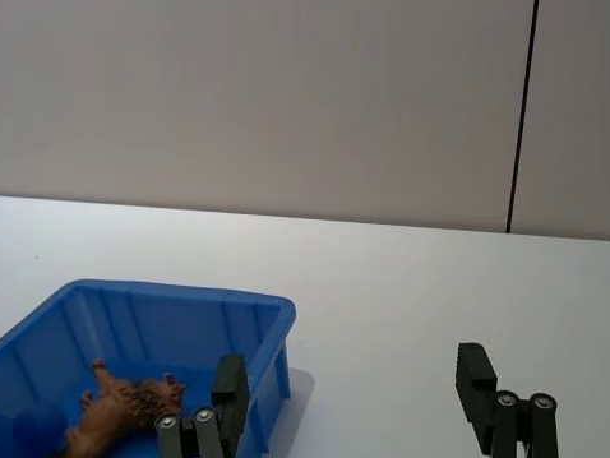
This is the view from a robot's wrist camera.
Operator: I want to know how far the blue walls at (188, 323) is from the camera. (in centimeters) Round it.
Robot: That's 36 centimeters.
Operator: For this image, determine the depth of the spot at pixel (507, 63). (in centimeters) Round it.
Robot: Depth: 46 centimeters.
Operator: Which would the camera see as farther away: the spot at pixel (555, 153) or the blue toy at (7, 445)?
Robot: The spot at pixel (555, 153) is the more distant one.
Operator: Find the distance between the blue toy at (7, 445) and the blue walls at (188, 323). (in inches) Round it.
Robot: Straight line: 5 inches.
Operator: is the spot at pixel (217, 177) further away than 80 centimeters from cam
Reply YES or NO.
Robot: NO
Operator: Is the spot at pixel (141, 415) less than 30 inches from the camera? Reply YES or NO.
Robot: YES
